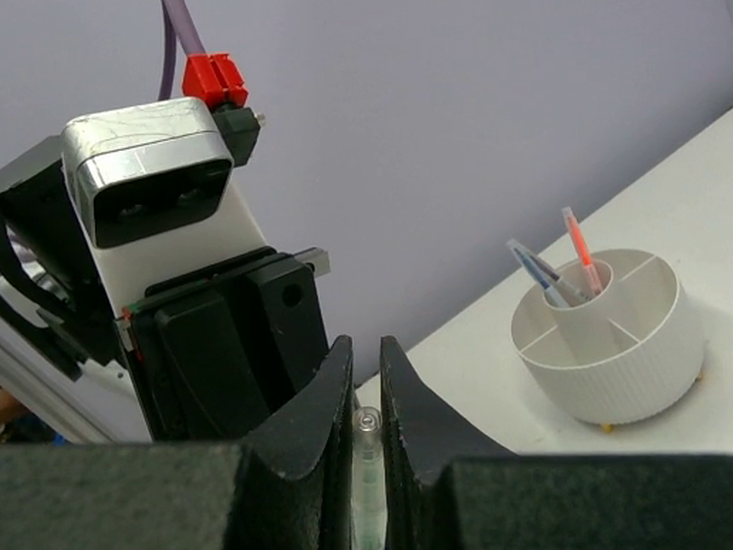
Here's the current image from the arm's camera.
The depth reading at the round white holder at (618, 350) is 45.9 cm.
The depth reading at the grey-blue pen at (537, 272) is 48.7 cm.
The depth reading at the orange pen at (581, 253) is 48.0 cm.
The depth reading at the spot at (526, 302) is 53.5 cm.
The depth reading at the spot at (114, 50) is 61.2 cm.
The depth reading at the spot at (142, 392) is 19.0 cm.
